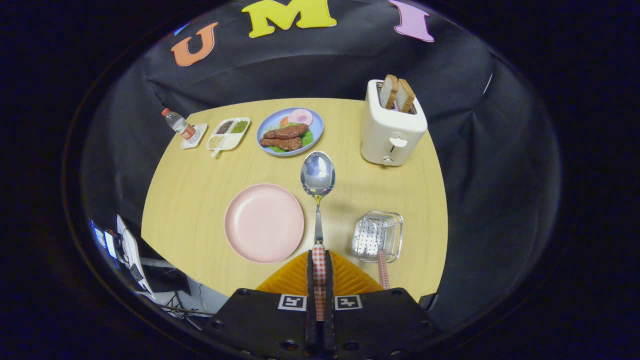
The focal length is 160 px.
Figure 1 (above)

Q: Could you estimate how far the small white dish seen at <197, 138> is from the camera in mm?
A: 463
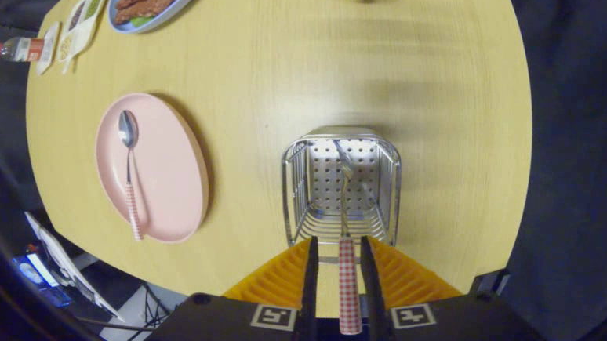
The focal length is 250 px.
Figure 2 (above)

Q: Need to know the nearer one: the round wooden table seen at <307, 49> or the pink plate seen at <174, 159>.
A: round wooden table
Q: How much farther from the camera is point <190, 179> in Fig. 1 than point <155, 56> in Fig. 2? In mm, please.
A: 150
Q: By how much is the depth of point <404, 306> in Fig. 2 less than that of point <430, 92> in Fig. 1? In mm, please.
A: 408
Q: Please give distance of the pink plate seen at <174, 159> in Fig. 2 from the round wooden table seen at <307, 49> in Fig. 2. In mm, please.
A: 211
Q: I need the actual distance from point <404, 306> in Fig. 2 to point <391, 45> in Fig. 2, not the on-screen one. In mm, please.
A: 254
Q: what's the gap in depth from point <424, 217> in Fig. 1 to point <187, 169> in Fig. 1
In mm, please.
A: 77
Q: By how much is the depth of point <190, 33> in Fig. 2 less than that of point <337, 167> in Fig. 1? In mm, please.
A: 173
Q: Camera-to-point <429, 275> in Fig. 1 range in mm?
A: 272
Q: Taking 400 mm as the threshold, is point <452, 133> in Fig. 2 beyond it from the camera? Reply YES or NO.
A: NO
